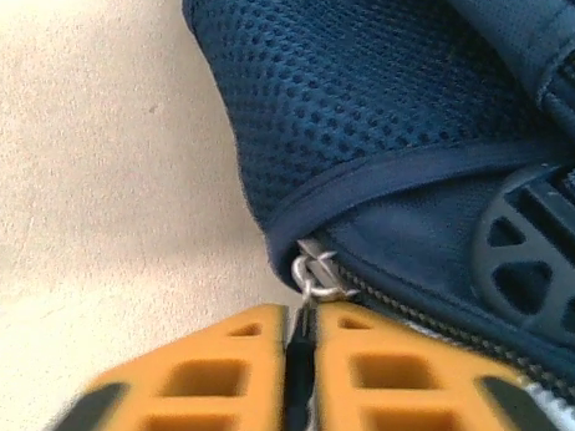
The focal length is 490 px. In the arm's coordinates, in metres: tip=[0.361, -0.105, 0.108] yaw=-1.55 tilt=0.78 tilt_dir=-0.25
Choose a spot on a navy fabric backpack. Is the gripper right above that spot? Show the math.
Navy fabric backpack: at (444, 36)
Spot straight below the gripper: (234, 306)
Error right in the image ~ 0.032 m
Error up in the image ~ 0.061 m
Image right, in the arm's axes = (cos(yaw), sin(yaw)) = (cos(-1.55), sin(-1.55)) = (0.021, -1.000)
Image up, in the arm's axes = (-sin(yaw), cos(yaw)) = (1.000, 0.021)
Move = error right * image right + error up * image up = 0.032 * (0.021, -1.000) + 0.061 * (1.000, 0.021) = (0.062, -0.031) m
Goal = tip + move = (0.361, -0.105) + (0.062, -0.031) = (0.423, -0.136) m
Length of the move = sqrt(0.062**2 + (-0.031)**2) = 0.069 m
Lined up (within 0.02 m)? 0.069 >= 0.02, so no
